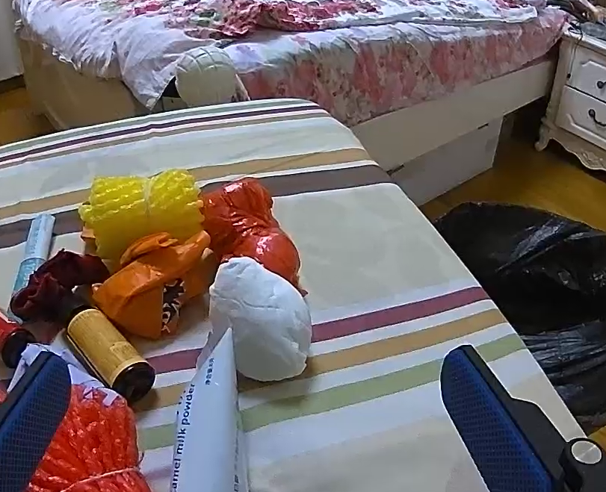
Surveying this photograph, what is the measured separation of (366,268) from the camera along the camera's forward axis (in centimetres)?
28.1

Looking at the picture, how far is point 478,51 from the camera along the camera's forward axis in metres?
1.128

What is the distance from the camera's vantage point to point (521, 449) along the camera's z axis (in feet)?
0.242

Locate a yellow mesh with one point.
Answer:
(143, 206)

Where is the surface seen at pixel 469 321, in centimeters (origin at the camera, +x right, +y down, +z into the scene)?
(9.7, 4.4, 25.2)

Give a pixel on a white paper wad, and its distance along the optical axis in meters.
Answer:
(263, 322), 0.197 meters

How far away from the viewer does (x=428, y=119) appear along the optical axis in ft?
3.714

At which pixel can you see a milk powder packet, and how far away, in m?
(214, 445), 0.157 m

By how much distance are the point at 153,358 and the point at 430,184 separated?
1.286 m

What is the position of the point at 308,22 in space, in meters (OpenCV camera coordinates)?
(0.018, -0.423, 0.801)

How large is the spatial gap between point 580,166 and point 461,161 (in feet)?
2.437

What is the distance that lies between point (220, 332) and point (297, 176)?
0.185 metres

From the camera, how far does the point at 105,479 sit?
130mm

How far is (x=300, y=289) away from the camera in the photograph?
26.2cm

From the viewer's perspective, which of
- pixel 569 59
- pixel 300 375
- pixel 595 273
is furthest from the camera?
pixel 569 59

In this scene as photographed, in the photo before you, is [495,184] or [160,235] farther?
[495,184]

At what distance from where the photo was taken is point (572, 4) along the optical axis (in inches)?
60.72

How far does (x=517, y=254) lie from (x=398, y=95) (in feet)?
2.091

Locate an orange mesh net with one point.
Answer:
(91, 475)

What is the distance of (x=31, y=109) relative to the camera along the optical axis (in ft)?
6.720

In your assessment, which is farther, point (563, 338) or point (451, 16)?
point (451, 16)
